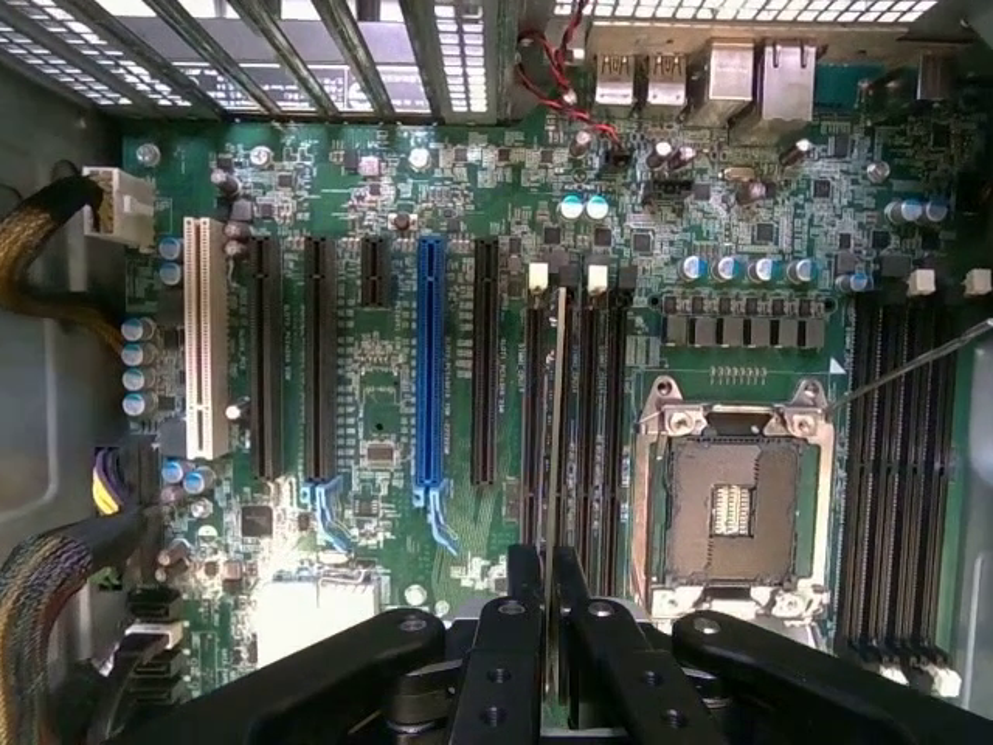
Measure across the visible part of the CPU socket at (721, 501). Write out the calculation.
True span ≈ 7.6 cm
Edge pixels: (632, 500), (829, 504)
Span in the image = √((829 − 632)² + (504 − 500)²) = 197 px
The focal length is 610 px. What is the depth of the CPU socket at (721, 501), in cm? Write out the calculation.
Distance = focal length × true span / span in the image = 610 × 7.6 / 197 = 23.5 cm
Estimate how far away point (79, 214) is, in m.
0.21
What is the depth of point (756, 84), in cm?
19.8
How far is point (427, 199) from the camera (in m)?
0.23
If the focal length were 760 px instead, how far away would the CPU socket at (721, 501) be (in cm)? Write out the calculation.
Distance = focal length × true span / span in the image = 760 × 7.6 / 197 = 29.3 cm
